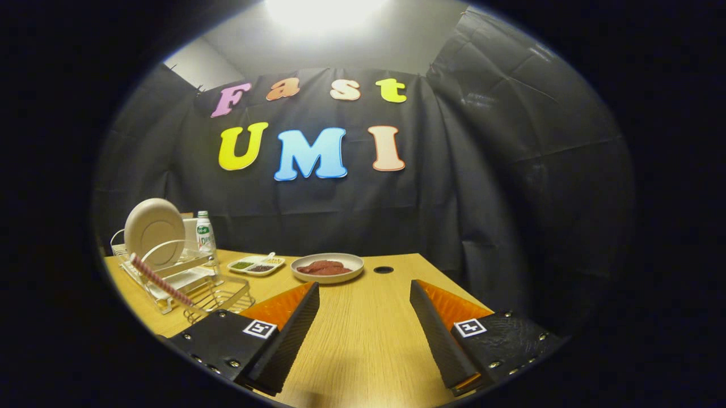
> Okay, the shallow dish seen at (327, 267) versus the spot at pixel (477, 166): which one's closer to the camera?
shallow dish seen at (327, 267)
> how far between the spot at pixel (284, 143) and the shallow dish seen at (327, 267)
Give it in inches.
29.6
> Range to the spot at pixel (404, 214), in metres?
0.861
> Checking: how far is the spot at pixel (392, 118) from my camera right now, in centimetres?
89.9
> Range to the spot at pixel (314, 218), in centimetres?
82.0
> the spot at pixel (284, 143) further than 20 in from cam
Yes.
